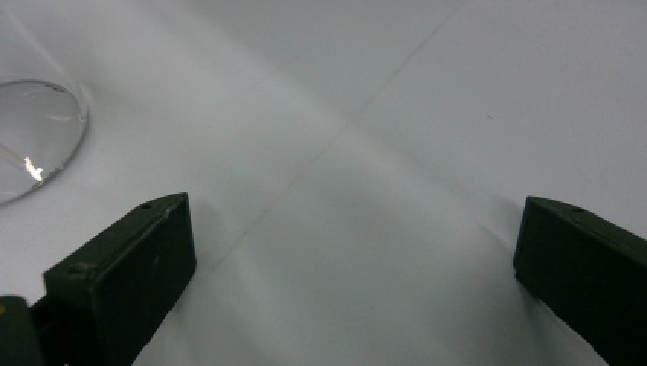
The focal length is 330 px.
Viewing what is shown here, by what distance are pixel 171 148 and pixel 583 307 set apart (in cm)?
11.9

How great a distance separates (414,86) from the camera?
0.125m

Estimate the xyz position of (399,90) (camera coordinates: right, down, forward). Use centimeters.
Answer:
(2.8, -3.4, 12.4)

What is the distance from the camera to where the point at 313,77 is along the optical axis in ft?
0.414

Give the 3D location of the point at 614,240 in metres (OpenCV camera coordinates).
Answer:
(0.055, 0.011, 0.062)

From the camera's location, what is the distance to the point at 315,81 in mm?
125

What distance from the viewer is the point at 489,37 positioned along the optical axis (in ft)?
0.449

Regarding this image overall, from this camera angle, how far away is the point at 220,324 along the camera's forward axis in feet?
0.291

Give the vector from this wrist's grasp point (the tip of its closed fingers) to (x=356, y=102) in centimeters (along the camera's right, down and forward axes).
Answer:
(0.3, -3.6, 0.9)

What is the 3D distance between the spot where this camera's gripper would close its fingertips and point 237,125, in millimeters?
47

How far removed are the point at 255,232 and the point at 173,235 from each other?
0.097ft

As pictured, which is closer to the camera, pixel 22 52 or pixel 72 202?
pixel 72 202

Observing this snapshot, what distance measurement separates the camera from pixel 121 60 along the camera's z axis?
12.9cm

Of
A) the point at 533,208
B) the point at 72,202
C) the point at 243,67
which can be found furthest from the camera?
the point at 243,67

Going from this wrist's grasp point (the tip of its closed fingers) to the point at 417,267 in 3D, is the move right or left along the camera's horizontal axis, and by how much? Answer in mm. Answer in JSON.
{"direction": "right", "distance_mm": 18}

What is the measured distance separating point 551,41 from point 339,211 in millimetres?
117

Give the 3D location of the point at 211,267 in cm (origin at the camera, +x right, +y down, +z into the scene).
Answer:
(-3.2, 2.4, 9.5)

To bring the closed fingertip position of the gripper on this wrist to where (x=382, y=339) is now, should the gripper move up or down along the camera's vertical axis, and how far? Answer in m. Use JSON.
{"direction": "down", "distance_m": 0.035}

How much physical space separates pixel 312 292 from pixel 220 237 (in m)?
0.032

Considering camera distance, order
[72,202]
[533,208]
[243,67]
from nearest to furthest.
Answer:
1. [533,208]
2. [72,202]
3. [243,67]

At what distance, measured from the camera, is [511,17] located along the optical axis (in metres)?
0.142

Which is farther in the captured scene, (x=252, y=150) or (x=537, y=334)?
(x=252, y=150)

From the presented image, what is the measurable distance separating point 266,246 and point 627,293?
8.1 centimetres

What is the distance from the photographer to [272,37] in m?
0.135

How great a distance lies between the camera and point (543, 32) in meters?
0.138

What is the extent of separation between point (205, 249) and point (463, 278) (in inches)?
2.96
